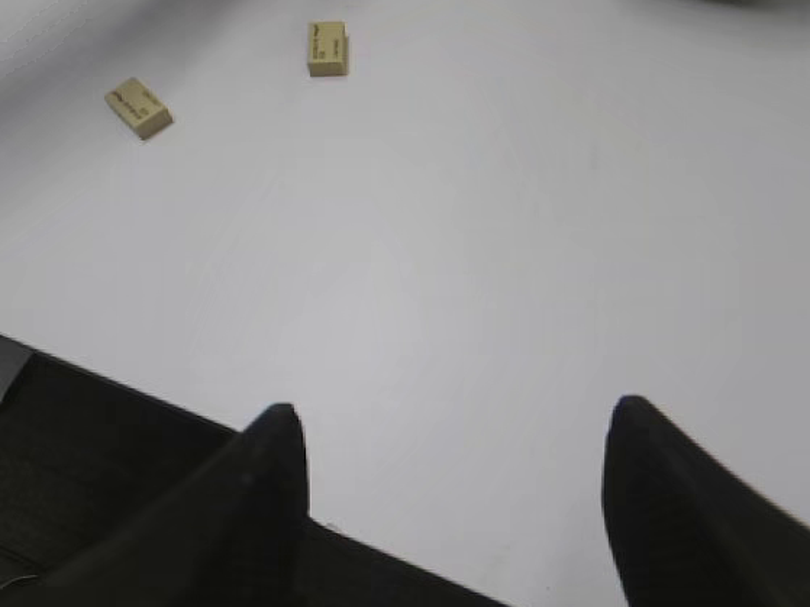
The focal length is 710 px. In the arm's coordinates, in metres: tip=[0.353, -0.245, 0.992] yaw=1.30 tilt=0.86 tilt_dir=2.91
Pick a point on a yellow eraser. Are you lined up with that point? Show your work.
Yellow eraser: at (136, 106)
Going straight down, the gripper lands at: (471, 565)
Error right in the image ≈ -0.182 m
Error up in the image ≈ 0.243 m
Image right, in the arm's axes = (cos(yaw), sin(yaw)) = (cos(1.30), sin(1.30)) = (0.267, 0.964)
Image up, in the arm's axes = (-sin(yaw), cos(yaw)) = (-0.964, 0.267)
Move = error right · image right + error up · image up = -0.182 · (0.267, 0.964) + 0.243 · (-0.964, 0.267) = (-0.283, -0.111) m
New position = tip + move = (0.353, -0.245) + (-0.283, -0.111) = (0.070, -0.356) m
Length of the move = √((-0.283)² + (-0.111)²) = 0.304 m
Lined up (within 0.02 m)? 0.304 ≥ 0.02, so no
